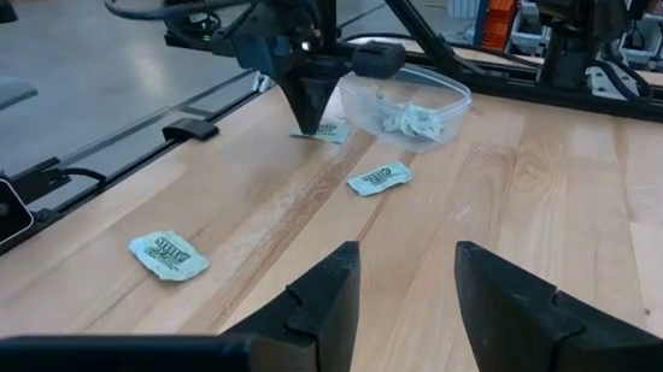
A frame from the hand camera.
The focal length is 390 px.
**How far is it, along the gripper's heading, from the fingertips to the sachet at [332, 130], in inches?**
12.9 in.

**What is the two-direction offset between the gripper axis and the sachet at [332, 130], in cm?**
Left by 5.1 cm and down by 3.3 cm.

